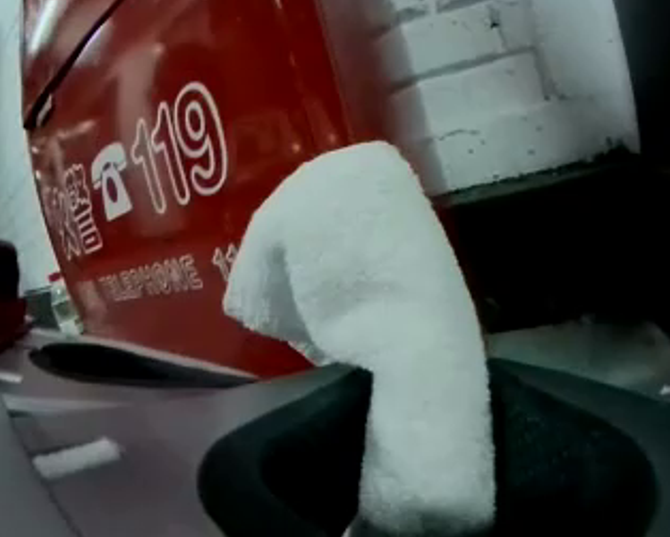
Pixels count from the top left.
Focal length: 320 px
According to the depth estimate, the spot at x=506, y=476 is 3.0 inches from the camera.
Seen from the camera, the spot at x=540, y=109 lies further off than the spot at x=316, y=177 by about 5.7 inches.
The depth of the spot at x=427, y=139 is 11.9 inches.
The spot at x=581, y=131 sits 8.7 inches from the camera.
